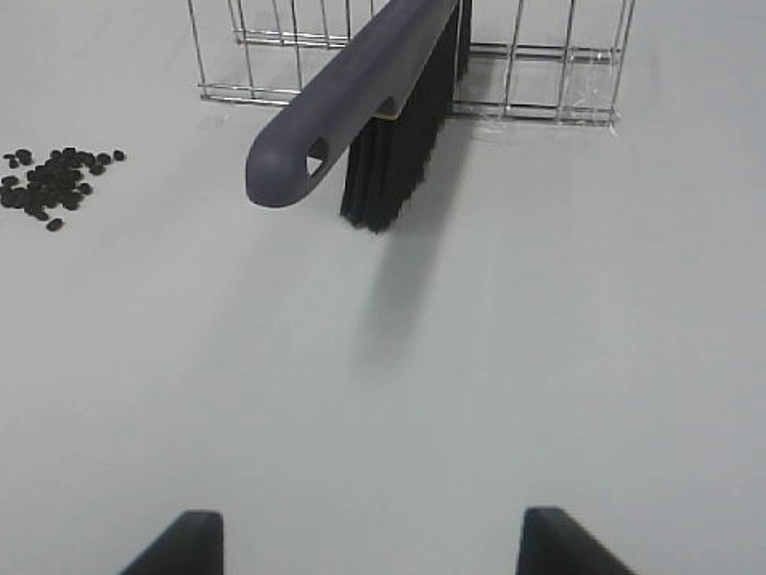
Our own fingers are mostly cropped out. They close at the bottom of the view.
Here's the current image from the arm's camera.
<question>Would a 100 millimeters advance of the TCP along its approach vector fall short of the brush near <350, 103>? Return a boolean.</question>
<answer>True</answer>
